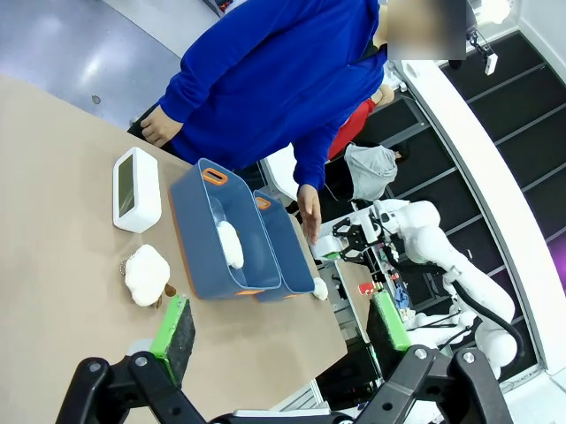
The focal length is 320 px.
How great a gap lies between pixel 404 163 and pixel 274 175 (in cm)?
369.8

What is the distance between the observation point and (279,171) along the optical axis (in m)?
1.511

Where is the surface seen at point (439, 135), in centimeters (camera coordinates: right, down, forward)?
(231.2, -119.4, 423.0)

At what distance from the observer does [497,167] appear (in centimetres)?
375.8

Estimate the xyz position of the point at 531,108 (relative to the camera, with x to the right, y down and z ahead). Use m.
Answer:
(3.664, -1.597, 3.500)

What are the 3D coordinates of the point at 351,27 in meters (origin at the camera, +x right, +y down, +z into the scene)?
(0.156, -0.428, 0.629)

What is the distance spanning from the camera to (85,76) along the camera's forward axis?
62.92 inches

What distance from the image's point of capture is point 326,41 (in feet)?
2.054

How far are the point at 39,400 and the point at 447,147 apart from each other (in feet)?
16.070

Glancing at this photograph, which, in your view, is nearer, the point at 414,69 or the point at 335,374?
the point at 335,374

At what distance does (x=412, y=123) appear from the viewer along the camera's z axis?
4.480m

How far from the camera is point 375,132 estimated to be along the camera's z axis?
187.90 inches

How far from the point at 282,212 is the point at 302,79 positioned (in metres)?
0.397

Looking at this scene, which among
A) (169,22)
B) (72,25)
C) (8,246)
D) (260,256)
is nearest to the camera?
(8,246)

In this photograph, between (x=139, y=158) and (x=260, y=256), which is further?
(x=260, y=256)

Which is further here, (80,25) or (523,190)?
(523,190)

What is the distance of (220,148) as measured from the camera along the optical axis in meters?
0.827

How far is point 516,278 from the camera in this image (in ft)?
11.631

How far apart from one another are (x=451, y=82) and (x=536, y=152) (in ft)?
5.469

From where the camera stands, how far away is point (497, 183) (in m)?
3.750

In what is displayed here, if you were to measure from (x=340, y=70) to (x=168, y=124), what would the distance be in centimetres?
42.3

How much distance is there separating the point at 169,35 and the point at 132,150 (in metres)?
2.884

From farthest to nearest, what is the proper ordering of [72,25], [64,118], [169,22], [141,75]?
1. [169,22]
2. [141,75]
3. [72,25]
4. [64,118]
